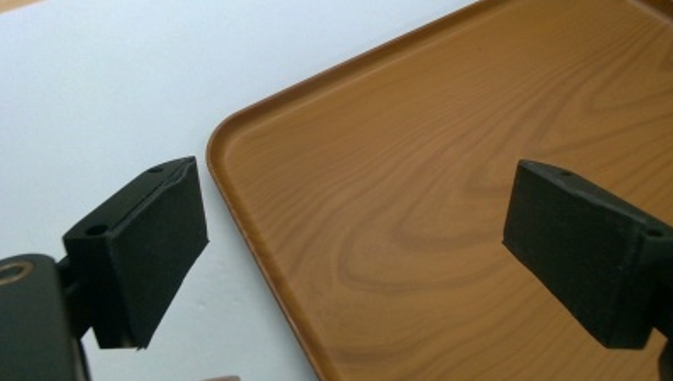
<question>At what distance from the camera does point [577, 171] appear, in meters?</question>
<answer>0.231 meters.</answer>
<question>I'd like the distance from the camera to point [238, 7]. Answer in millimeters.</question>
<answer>314 millimeters.</answer>
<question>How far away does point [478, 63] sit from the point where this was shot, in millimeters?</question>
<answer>276 millimeters.</answer>
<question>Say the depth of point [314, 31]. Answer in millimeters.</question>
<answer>298 millimeters.</answer>
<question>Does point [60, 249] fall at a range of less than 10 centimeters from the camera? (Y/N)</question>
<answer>N.</answer>
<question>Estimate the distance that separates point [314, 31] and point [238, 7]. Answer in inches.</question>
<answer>2.9 inches.</answer>
